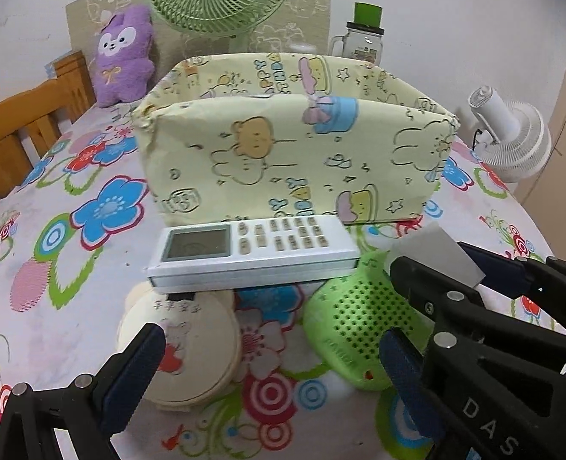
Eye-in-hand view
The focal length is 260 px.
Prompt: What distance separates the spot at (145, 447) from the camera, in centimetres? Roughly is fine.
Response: about 9cm

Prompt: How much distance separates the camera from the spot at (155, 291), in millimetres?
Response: about 135mm

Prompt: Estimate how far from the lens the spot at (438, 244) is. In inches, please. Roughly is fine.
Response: about 5in

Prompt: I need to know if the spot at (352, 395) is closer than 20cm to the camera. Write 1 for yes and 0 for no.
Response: 1

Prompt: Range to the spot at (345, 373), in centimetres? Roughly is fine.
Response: about 12cm

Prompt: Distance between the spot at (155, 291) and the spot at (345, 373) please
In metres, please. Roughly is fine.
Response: about 0.11m

